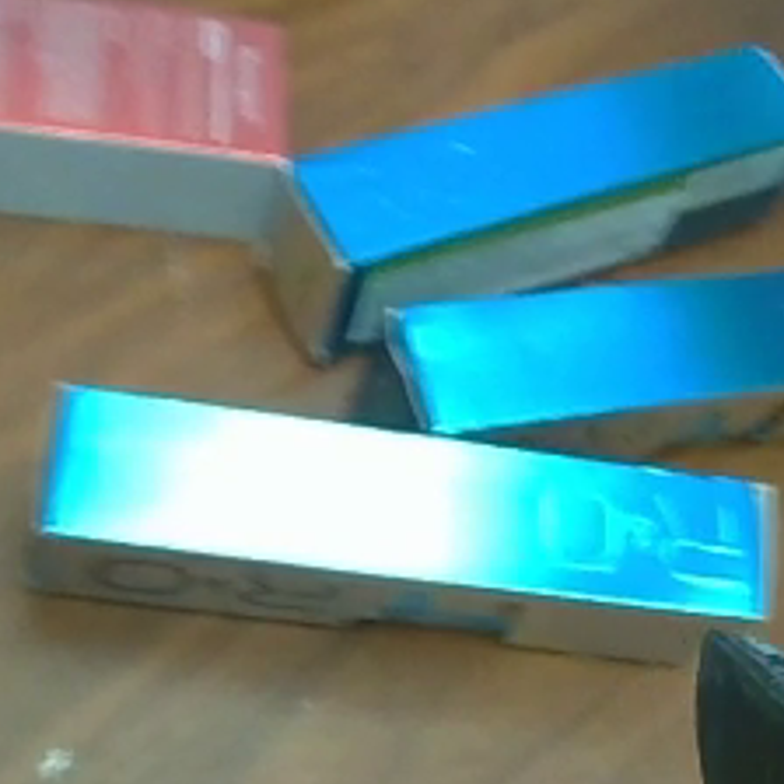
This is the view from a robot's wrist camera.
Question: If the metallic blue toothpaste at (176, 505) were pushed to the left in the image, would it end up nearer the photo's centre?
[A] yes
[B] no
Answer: B

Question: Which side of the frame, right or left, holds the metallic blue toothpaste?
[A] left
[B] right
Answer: A

